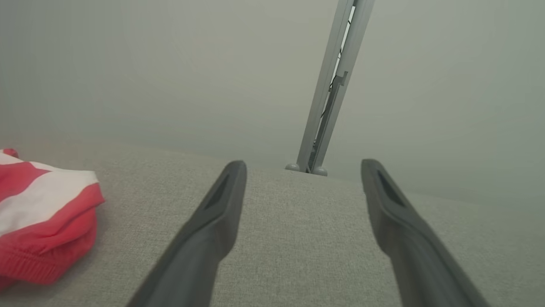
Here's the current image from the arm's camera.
Depth of pixel 233,43 from the viewer? Tell me briefly.
Close to 25in.
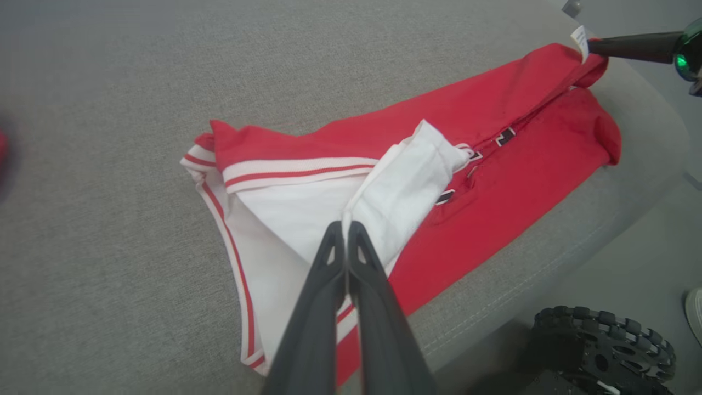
Depth of pixel 229,89 from the viewer? Tell me briefly.
Close to 9in.
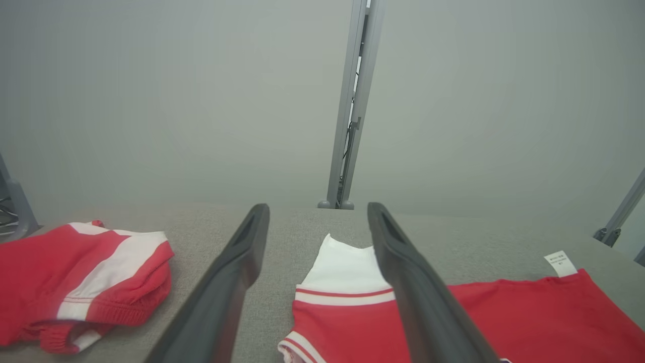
Depth of pixel 96,340 from the viewer? Tell me briefly.
Close to 8in.
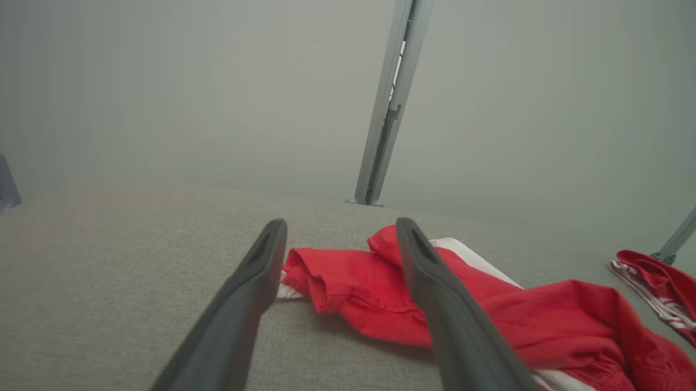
Depth of pixel 649,106 from the viewer? Tell me briefly.
Close to 27in.
